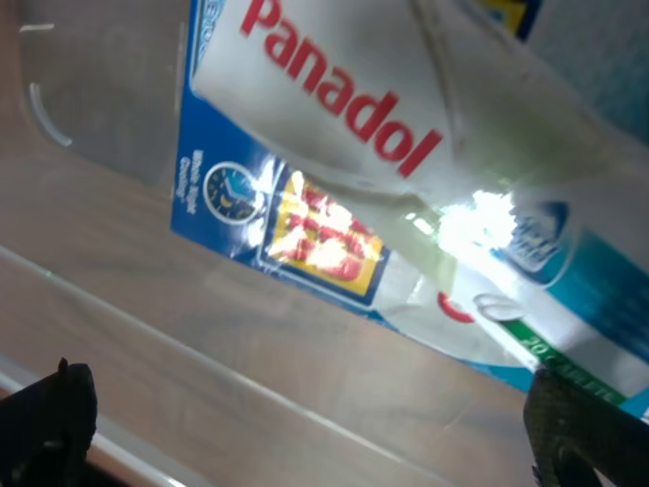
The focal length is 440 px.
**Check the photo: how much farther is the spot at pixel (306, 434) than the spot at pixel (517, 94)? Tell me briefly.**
Roughly 148 mm.

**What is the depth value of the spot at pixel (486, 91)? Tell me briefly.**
About 76 mm from the camera.

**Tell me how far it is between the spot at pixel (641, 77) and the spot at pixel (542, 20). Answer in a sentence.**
The distance is about 24 mm.

